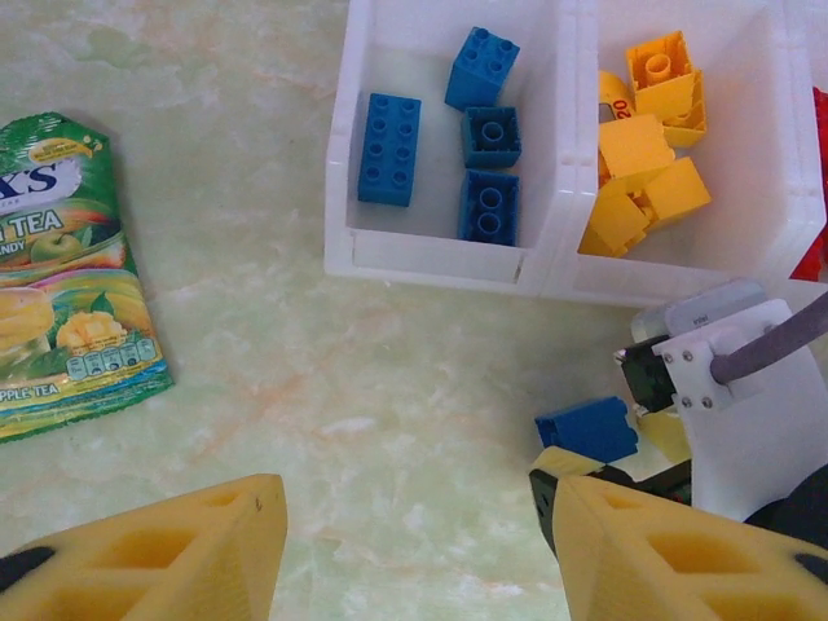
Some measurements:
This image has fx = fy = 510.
Give a pixel on a green snack packet, and its distance along the optical axis in inches. Format: JSON -> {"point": [71, 272], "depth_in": 10.5}
